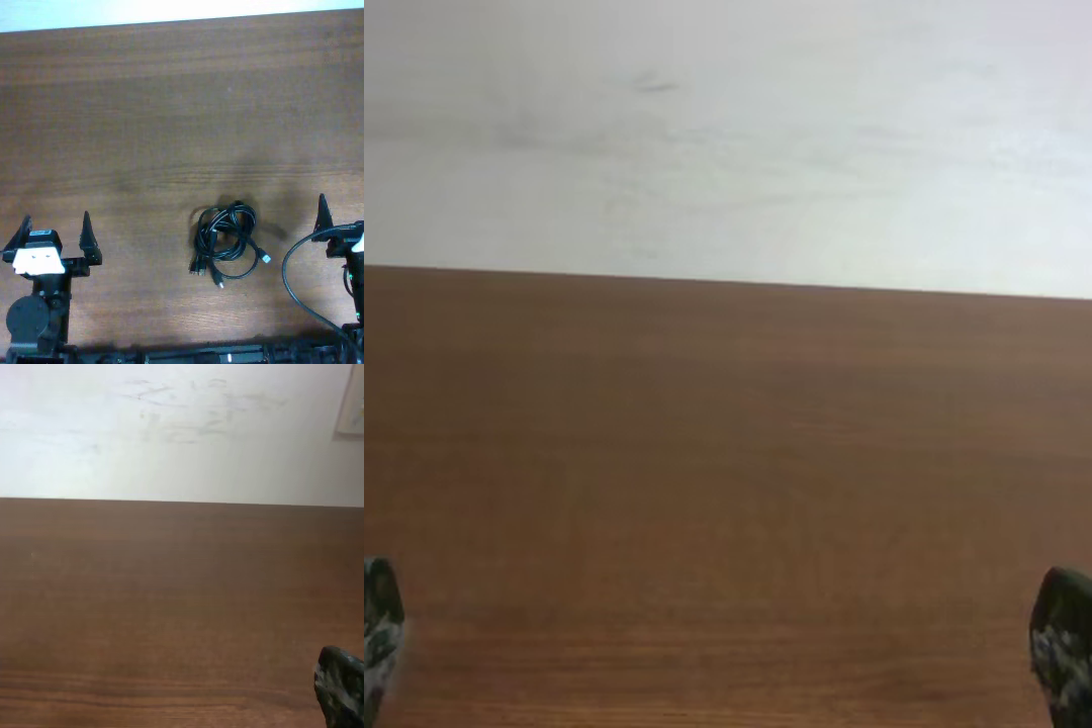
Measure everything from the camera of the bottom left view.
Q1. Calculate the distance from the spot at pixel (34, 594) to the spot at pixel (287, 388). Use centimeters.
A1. approx. 49.7 centimeters

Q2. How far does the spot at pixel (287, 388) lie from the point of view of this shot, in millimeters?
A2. approx. 546 millimeters

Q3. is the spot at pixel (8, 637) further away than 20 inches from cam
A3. no

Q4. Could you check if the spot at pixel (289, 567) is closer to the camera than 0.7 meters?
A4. yes

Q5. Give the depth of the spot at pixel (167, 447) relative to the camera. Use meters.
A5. approx. 0.575 meters

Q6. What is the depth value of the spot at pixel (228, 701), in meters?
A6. approx. 0.273 meters

